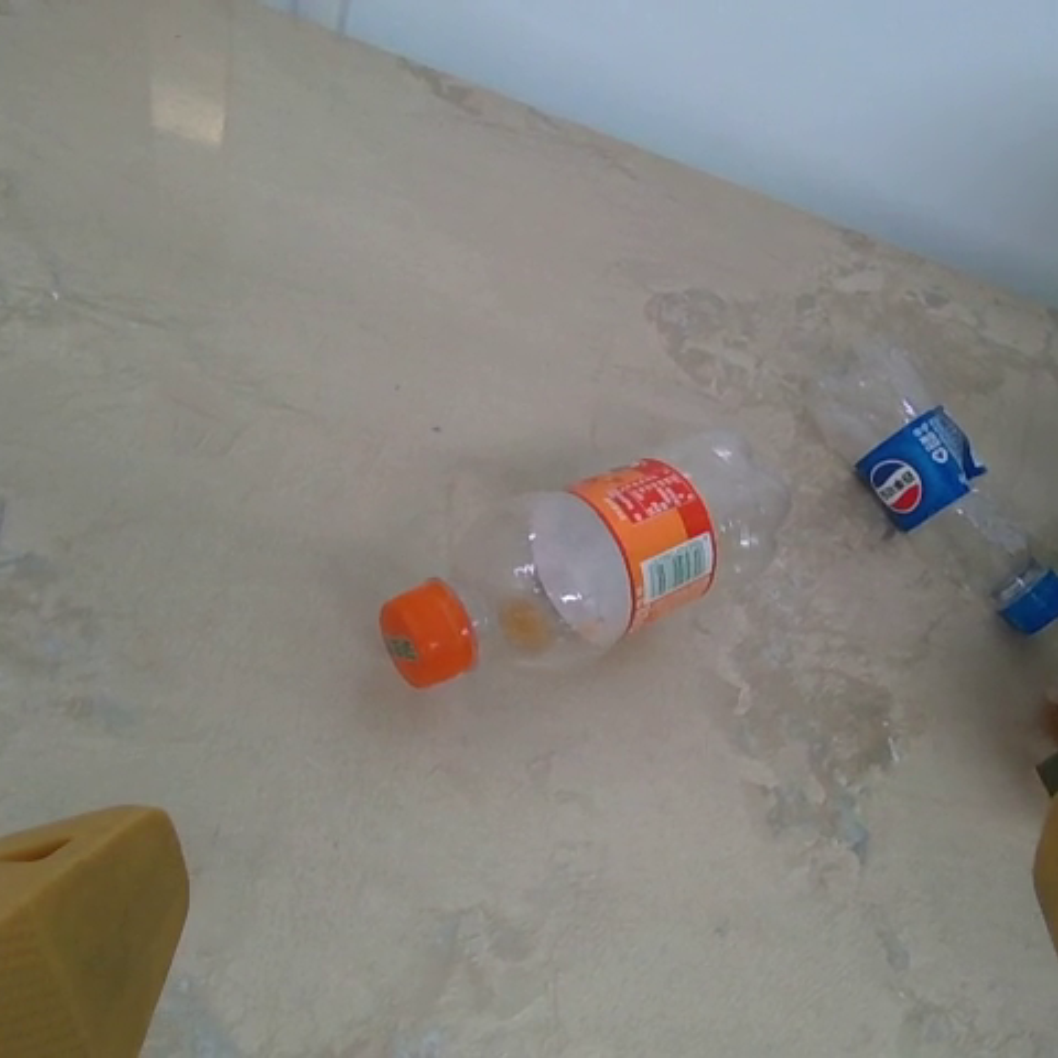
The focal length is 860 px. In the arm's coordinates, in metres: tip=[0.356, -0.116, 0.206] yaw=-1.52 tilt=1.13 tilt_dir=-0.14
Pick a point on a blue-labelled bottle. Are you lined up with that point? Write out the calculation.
Blue-labelled bottle: pixel (876, 413)
Where the gripper would land if it went straight down: (340, 1025)
Error right in the image ≈ 0.195 m
Error up in the image ≈ 0.258 m
Image right, in the arm's axes = (cos(yaw), sin(yaw)) = (cos(-1.52), sin(-1.52)) = (0.051, -0.999)
Image up, in the arm's axes = (-sin(yaw), cos(yaw)) = (0.999, 0.051)
Move = error right × image right + error up × image up = 0.195 × (0.051, -0.999) + 0.258 × (0.999, 0.051) = (0.268, -0.182) m
New position = tip + move = (0.356, -0.116) + (0.268, -0.182) = (0.624, -0.298) m
Distance to move = √(0.268² + (-0.182)²) = 0.324 m
Lined up (within 0.02 m)? 0.324 ≥ 0.02, so no
